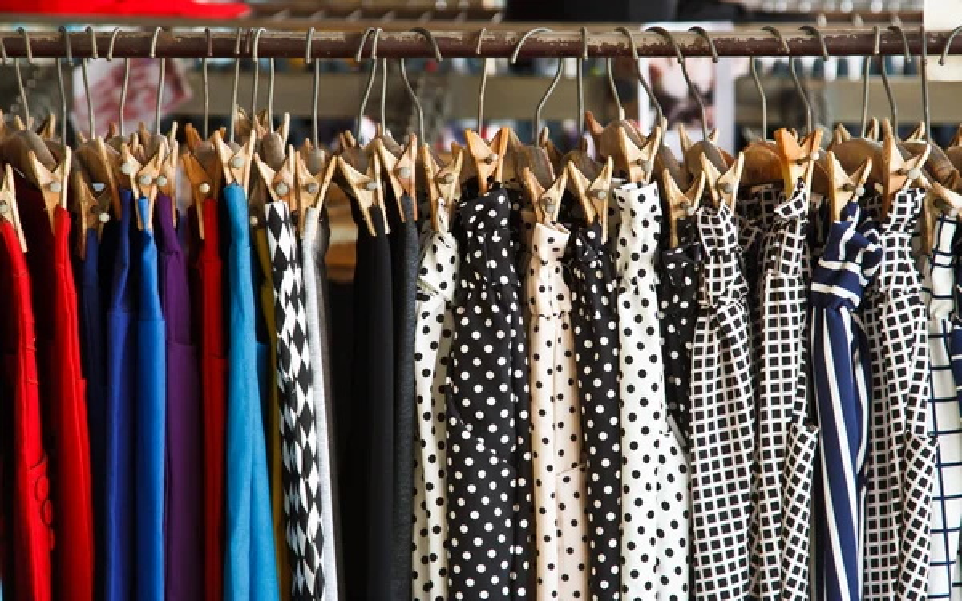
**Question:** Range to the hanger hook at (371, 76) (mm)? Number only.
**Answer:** 1249

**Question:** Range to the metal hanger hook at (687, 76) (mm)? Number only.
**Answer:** 1298

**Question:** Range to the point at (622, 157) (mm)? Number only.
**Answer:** 1253

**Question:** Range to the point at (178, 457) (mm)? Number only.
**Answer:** 1216

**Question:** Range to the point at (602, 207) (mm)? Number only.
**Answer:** 1241

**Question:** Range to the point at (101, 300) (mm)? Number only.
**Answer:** 1229

